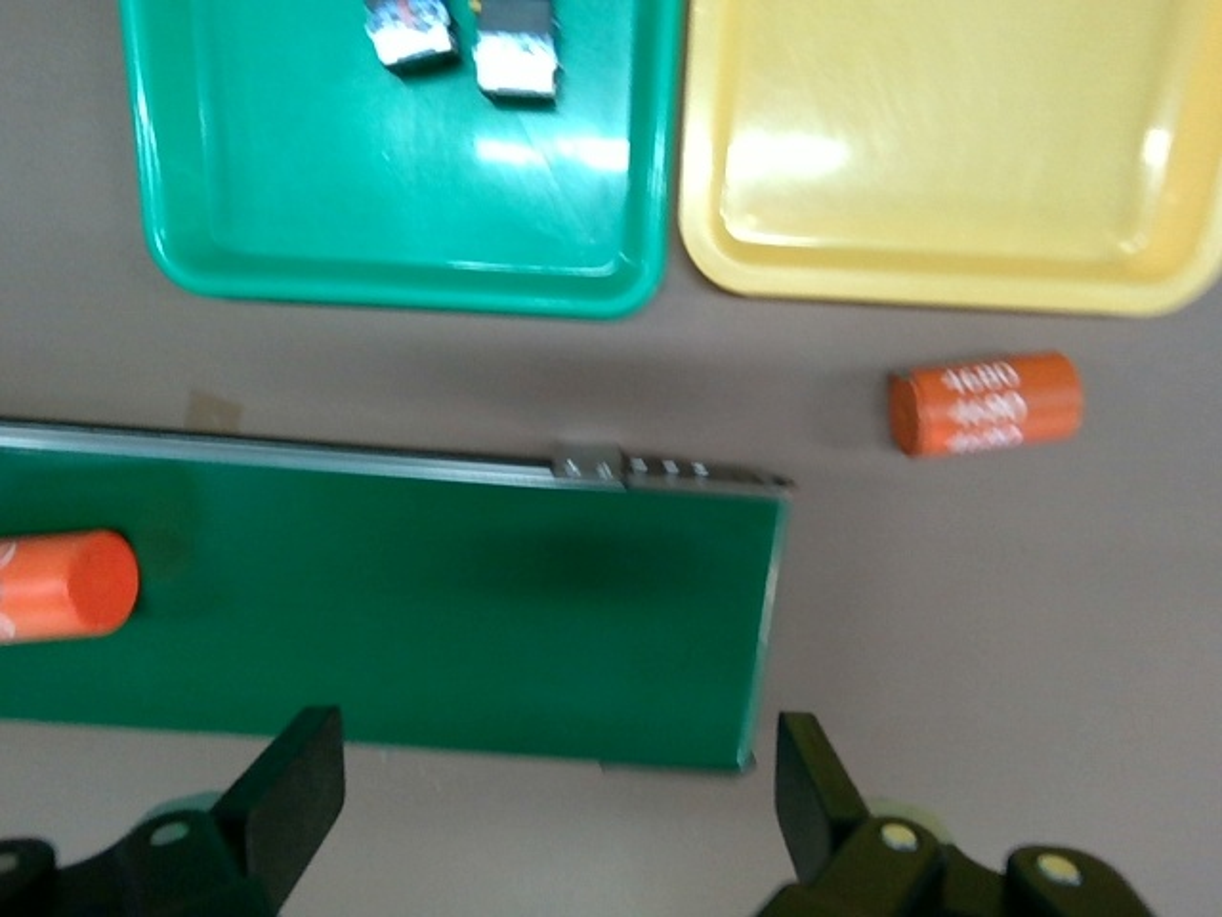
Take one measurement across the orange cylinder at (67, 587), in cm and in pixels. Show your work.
Actual size ≈ 4.6 cm
Edge pixels: (64, 535), (71, 636)
Apparent size = √((71 − 64)² + (636 − 535)²) = 101 px
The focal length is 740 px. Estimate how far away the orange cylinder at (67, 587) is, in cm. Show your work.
Distance from the camera = focal length × actual size ÷ apparent size = 740 × 4.6 ÷ 101 = 33.7 cm
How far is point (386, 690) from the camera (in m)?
0.369
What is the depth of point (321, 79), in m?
0.359
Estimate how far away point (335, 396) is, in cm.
40.2
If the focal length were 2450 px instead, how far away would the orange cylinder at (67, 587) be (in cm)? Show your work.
Distance from the camera = focal length × actual size ÷ apparent size = 2450 × 4.6 ÷ 101 = 111.6 cm
